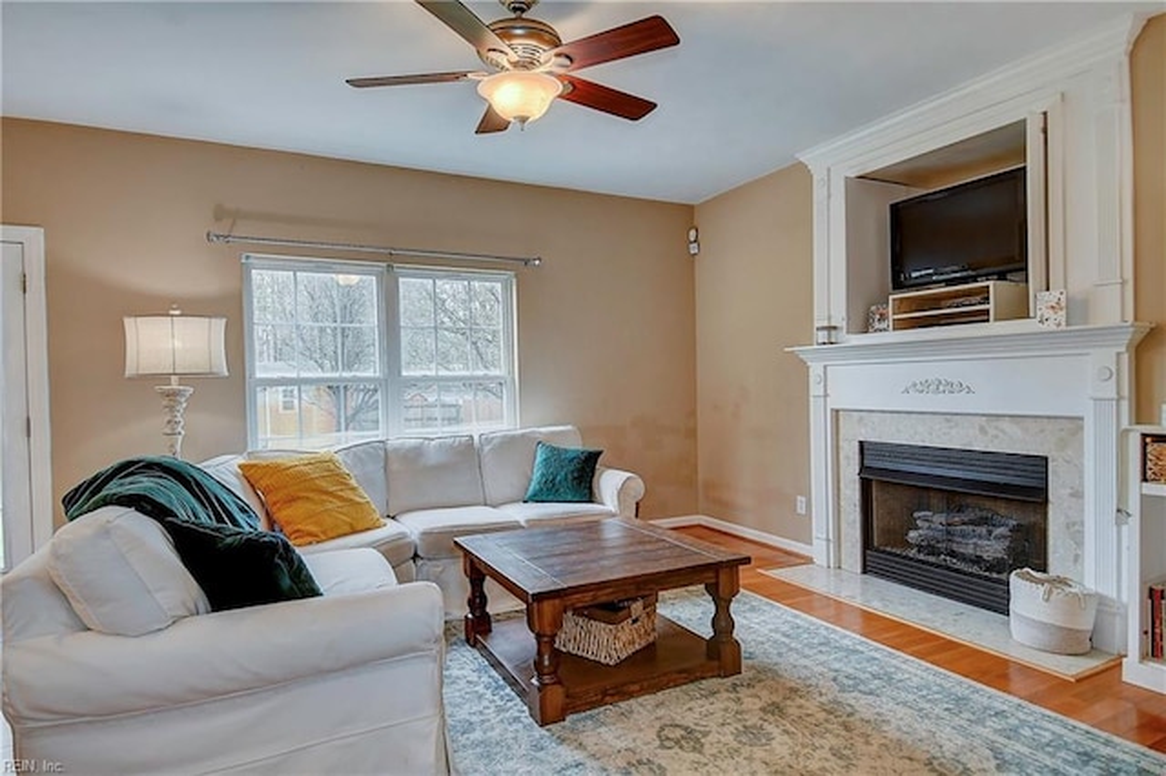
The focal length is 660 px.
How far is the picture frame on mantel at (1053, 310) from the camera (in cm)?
291.0
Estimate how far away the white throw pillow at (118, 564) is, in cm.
152.5
